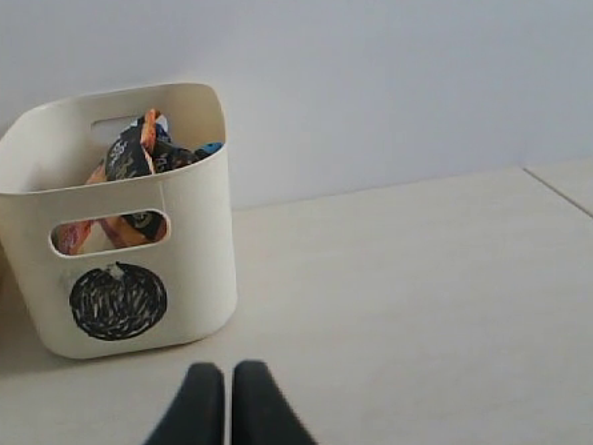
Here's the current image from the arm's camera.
1. Is the breadth of the circle bin @ (x=183, y=248) smaller than 110 millimetres? True or false?
False
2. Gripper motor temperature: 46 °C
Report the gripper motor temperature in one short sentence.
The gripper motor temperature is 46 °C.
3. How far away does the circle bin @ (x=183, y=248) sit from the point where this was shot? Give it in millimeters. Roughly is fine. Leave out the unit.
447
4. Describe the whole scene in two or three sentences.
A cream-colored bin with a dark scribbled circle on its front stands on the left of a pale tabletop, holding some crumpled, colorful packaging. The rest of the table is mostly empty, with a plain light wall behind it. The dark tips of a gripper show at the bottom edge.
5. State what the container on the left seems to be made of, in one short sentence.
It seems to be made of smooth, rigid plastic.
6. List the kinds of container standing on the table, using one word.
Bin
